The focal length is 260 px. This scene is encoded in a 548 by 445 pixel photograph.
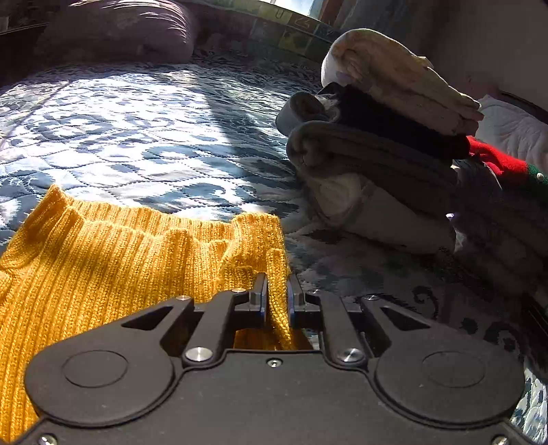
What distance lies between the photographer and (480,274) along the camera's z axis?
30.0 centimetres

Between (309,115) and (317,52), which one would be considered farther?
(317,52)

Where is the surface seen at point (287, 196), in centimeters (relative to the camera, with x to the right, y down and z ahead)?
(1.4, -2.7, 28.5)

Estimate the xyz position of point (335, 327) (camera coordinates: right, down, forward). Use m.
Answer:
(0.019, 0.034, 0.074)

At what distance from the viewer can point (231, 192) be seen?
0.254 m

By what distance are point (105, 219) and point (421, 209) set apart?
322 mm

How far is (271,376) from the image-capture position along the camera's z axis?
0.054 metres

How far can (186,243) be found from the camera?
162 mm

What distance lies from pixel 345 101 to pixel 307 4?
149.9cm

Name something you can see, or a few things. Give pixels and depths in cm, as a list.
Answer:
- yellow knit sweater (102,259): 13.5 cm
- quilted bed (136,136): 28.3 cm

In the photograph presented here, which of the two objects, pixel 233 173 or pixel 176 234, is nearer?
pixel 176 234

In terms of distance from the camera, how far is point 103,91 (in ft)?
1.313

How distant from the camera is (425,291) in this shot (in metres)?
0.234

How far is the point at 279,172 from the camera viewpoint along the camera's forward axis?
12.73 inches

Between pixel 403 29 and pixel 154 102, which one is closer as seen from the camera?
pixel 154 102

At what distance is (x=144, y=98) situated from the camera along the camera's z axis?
1.356 ft

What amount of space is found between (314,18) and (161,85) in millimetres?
1211

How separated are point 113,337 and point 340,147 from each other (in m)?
0.243
